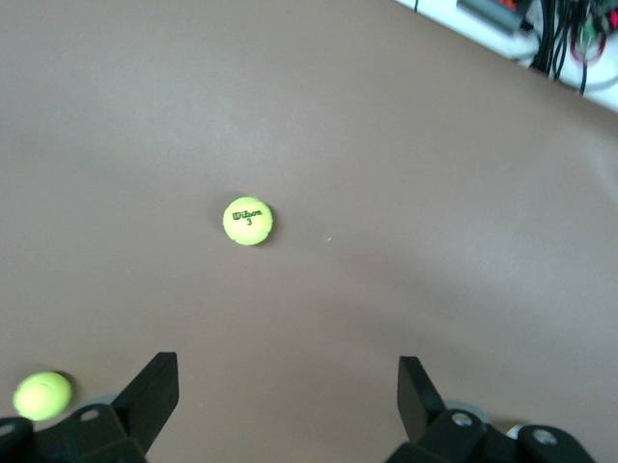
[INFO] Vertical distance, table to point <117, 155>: 0 mm
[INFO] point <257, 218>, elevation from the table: 56 mm
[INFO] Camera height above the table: 573 mm
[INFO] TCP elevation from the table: 416 mm
